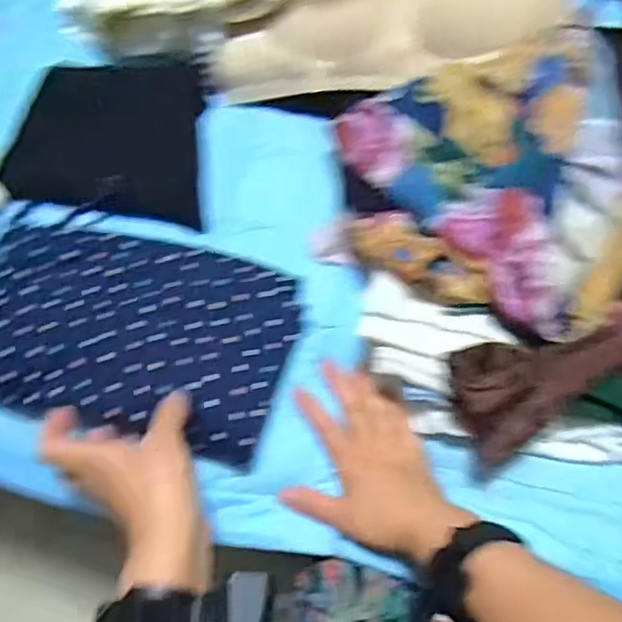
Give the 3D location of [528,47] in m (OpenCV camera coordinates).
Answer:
(0.185, -0.221, 0.579)

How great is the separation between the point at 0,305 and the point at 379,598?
0.383m

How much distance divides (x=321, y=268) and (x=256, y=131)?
17.4 cm

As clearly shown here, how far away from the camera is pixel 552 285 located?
475 mm

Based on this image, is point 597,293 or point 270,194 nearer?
point 597,293

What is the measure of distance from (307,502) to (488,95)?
0.358 m

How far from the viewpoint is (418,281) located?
1.605 ft

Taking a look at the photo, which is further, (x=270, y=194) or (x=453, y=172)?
(x=270, y=194)

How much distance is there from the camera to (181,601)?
35.5 centimetres

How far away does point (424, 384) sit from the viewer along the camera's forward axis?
19.40 inches

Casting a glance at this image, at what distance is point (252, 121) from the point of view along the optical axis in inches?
26.26

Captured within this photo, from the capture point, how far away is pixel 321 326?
562 millimetres

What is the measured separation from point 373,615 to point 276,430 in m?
0.166

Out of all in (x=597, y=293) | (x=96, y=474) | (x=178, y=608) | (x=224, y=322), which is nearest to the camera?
(x=178, y=608)

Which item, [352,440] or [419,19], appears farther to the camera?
[419,19]

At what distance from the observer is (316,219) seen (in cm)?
60.8

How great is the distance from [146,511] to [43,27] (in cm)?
55.8

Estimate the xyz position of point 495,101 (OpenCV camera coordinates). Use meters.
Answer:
(0.145, -0.163, 0.531)

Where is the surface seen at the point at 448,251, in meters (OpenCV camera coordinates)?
(0.106, -0.044, 0.504)

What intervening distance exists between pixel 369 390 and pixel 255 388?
0.337 feet

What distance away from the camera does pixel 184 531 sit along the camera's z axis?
39.3 cm

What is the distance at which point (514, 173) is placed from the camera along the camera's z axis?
1.641 ft

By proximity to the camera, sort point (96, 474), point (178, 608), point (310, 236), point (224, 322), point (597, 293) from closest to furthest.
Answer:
point (178, 608)
point (96, 474)
point (597, 293)
point (224, 322)
point (310, 236)
